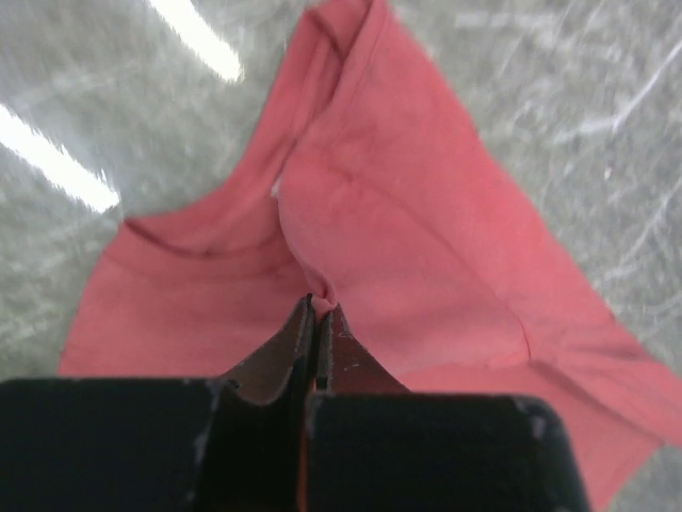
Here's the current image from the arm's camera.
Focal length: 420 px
Of pixel (426, 91) and pixel (102, 131), which is a longer way from the camera? -> pixel (426, 91)
Where along the depth axis is pixel (564, 224), counting from the camera in cm? -> About 35.8 centimeters from the camera.
How far does pixel (102, 131) sit from pixel (573, 85) in cm? -> The distance is about 32.7 centimeters.
Quick one: pixel (573, 85) nearer the lens than pixel (85, 210)? -> No
Give me the depth of pixel (171, 68). Use cm. -> It's roughly 22.4 centimeters from the lens.
Is pixel (508, 271) more than 10 centimeters from where the picture was taken? -> Yes
